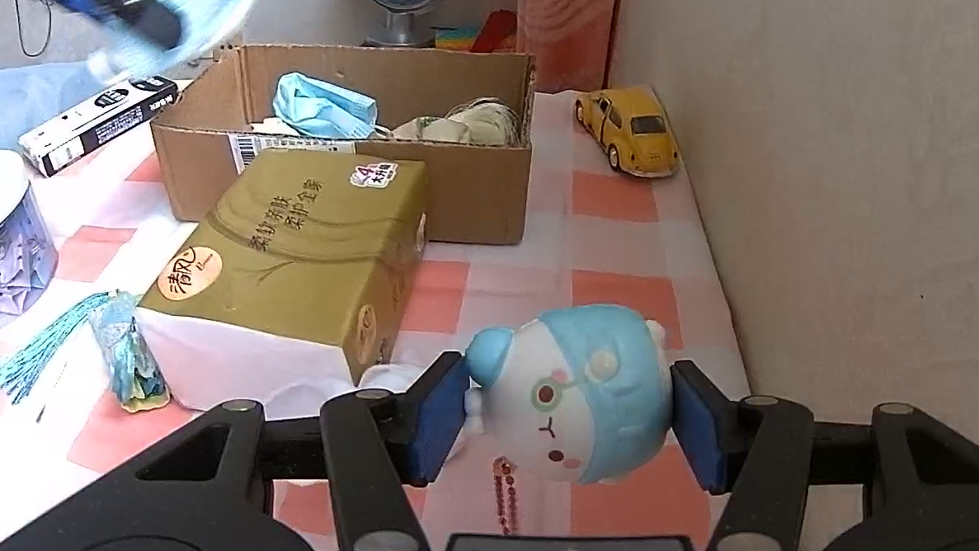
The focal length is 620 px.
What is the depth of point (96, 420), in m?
0.207
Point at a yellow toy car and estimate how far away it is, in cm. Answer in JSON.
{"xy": [629, 124], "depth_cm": 42.6}
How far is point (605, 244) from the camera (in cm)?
36.1
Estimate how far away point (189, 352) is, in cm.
20.2
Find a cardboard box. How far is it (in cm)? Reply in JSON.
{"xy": [203, 136], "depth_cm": 29.4}
